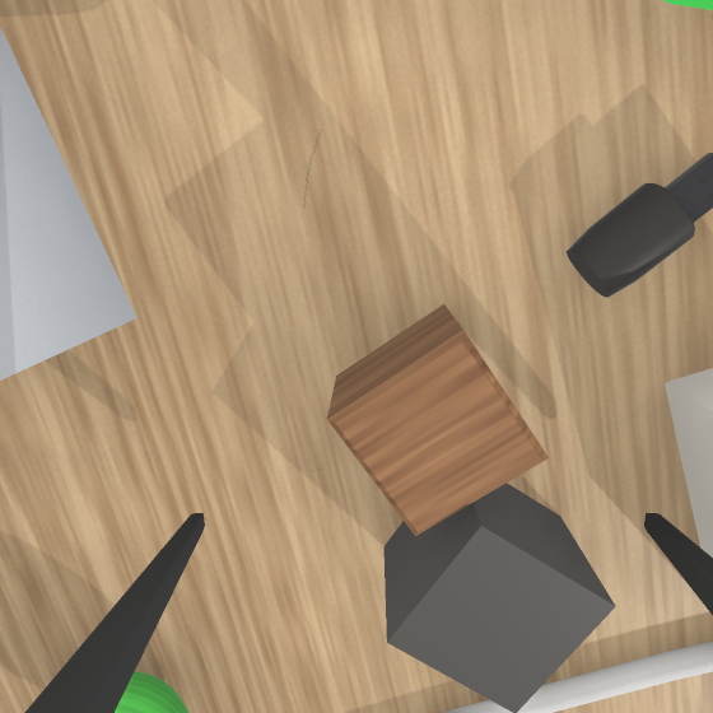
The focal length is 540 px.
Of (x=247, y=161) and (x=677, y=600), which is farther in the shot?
(x=677, y=600)

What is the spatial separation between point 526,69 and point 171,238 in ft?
0.272

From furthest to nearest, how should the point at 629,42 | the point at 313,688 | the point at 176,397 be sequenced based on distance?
the point at 313,688 → the point at 176,397 → the point at 629,42

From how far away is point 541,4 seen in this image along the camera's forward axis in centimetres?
10.6

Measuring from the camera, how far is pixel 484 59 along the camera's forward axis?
4.27 inches

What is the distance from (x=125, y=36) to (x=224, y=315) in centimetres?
6.0

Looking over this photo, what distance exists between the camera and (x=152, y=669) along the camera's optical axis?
0.496 feet

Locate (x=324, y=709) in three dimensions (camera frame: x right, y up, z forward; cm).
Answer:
(-0.9, -10.1, 15.3)

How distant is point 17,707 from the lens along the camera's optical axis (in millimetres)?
156

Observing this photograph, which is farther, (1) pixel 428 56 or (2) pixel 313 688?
(2) pixel 313 688

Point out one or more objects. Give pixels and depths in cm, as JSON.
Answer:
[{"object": "cube", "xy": [430, 422], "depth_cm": 9.8}, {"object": "plug", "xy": [643, 229], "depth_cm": 10.4}]

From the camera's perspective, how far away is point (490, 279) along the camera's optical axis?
0.394 feet

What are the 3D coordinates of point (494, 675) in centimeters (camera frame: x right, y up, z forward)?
(2.8, -6.5, 10.9)

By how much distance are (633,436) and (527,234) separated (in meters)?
0.055

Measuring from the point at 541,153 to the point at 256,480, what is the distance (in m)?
0.100

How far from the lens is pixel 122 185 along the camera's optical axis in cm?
11.7

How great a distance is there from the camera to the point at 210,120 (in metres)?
0.113

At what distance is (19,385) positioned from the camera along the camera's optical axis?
0.427 feet
